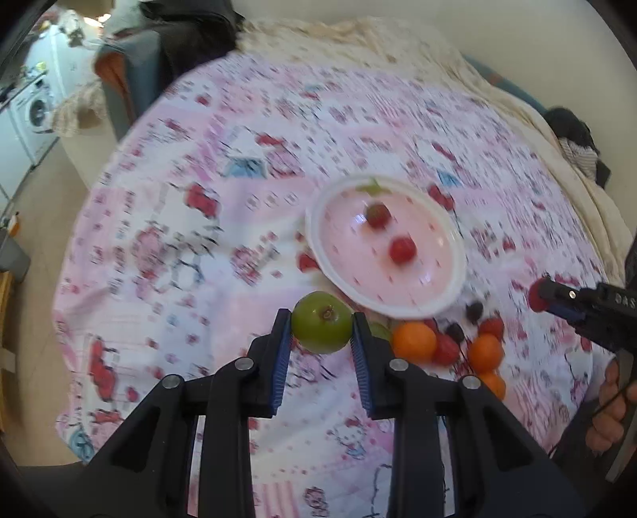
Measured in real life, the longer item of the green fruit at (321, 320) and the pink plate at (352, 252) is the pink plate.
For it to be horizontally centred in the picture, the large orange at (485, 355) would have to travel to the left.
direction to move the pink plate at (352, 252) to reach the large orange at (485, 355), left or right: right
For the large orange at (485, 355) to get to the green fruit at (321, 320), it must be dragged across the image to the left.
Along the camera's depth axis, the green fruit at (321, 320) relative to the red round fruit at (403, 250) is closer.
